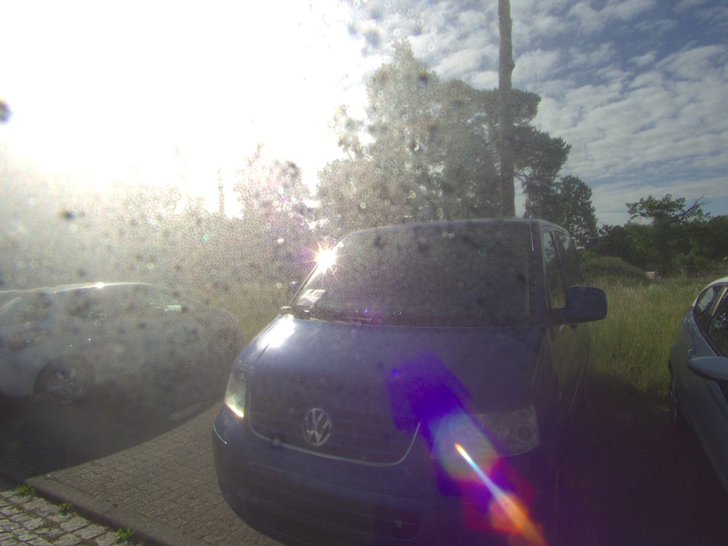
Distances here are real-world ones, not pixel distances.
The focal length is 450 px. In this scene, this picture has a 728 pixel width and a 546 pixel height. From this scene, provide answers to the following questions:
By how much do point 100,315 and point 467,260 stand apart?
15.7 ft

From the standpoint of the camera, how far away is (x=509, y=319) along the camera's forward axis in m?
2.42

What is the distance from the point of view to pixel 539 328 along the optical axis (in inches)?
91.9

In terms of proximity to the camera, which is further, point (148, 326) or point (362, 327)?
point (148, 326)

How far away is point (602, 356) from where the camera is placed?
6.11 meters

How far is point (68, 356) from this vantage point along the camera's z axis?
5460mm

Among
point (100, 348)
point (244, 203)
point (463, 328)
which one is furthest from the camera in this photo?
point (244, 203)

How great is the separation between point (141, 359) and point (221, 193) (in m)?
28.3

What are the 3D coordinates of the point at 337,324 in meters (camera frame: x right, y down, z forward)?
(-0.16, 0.29, 2.63)

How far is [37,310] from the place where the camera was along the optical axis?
518cm

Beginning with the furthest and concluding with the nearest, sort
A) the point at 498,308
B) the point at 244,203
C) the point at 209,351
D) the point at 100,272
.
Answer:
the point at 100,272 → the point at 244,203 → the point at 209,351 → the point at 498,308

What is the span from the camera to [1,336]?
16.3 feet

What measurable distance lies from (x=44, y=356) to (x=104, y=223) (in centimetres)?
3236

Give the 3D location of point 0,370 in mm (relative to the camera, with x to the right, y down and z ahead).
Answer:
(-4074, 1052, 4806)

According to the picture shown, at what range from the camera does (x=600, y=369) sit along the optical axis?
5551 mm

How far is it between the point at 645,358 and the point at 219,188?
30.9m

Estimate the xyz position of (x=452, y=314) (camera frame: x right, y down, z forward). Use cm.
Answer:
(48, 22, 246)

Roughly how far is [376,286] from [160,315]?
14.2 ft

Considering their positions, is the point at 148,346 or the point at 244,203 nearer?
the point at 148,346

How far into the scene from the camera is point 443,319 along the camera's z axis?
2503 millimetres

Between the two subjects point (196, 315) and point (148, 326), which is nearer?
point (148, 326)

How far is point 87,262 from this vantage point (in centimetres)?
3581

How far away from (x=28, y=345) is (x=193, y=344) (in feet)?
7.38
